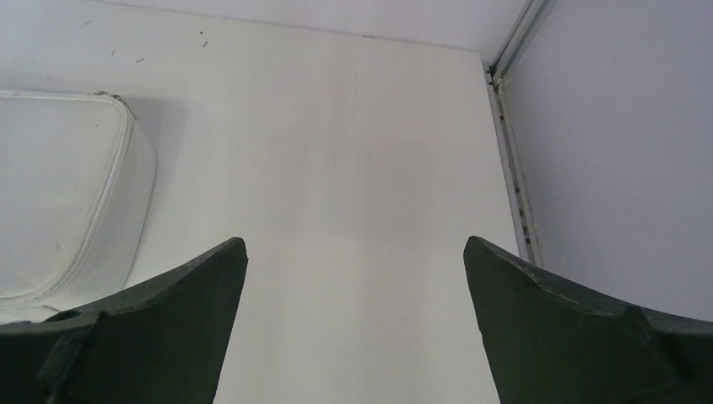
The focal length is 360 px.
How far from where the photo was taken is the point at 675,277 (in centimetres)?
32.8

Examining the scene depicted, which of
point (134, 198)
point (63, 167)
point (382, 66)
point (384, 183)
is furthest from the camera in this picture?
point (382, 66)

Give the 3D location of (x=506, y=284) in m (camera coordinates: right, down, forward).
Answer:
(0.044, 0.025, 0.108)

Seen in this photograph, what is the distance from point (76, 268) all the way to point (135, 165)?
12.8 centimetres

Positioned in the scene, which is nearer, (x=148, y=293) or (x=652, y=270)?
(x=148, y=293)

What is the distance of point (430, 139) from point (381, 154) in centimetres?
8.5

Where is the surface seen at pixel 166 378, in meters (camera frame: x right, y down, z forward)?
(-0.046, 0.042, 0.085)

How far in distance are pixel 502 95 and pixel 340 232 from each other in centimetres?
41.9

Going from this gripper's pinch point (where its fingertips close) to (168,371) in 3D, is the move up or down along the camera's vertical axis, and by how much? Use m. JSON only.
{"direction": "down", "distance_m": 0.024}

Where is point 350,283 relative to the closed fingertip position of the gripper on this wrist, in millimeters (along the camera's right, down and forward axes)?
(-9, 76, 269)

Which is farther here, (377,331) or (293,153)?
(293,153)

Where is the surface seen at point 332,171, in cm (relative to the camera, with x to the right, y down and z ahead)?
(-3.7, -4.2, 48.8)

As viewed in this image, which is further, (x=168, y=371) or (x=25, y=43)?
(x=25, y=43)

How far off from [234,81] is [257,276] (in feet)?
1.001

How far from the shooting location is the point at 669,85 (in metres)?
0.349

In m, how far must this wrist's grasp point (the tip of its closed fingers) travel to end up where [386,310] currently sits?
0.283

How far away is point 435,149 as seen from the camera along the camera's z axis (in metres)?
0.533

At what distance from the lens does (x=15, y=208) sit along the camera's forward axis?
1.040 feet

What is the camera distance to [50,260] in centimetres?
29.8

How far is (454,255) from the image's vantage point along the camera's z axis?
456 millimetres

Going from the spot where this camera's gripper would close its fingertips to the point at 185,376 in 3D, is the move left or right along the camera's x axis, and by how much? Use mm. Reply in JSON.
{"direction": "left", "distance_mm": 45}

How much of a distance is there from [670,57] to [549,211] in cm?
22.5

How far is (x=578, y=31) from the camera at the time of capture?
1.580 feet

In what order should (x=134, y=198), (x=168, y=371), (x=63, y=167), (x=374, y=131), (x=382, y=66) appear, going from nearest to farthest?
(x=168, y=371) < (x=63, y=167) < (x=134, y=198) < (x=374, y=131) < (x=382, y=66)

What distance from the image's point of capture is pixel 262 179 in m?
0.466

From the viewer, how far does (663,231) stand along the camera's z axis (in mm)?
342

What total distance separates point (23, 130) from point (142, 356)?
1.343 ft
